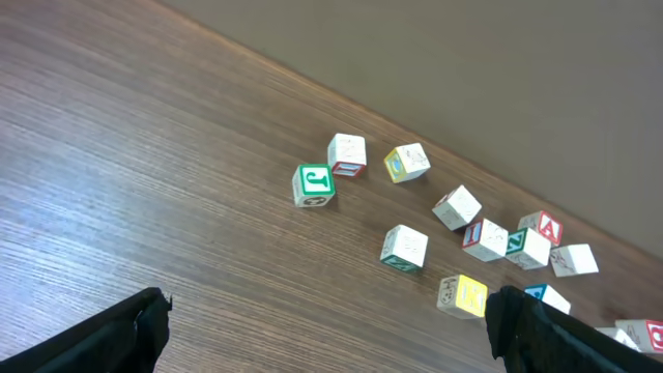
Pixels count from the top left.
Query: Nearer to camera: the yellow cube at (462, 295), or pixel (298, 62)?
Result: yellow cube at (462, 295)
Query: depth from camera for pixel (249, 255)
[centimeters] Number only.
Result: 28.6
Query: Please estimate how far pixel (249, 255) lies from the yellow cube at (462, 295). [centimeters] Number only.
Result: 19.2
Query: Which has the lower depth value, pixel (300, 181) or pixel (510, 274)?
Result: pixel (300, 181)
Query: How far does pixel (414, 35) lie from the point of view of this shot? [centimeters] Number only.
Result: 30.5
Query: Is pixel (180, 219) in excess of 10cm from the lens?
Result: Yes.
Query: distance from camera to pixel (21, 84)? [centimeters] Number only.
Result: 28.6
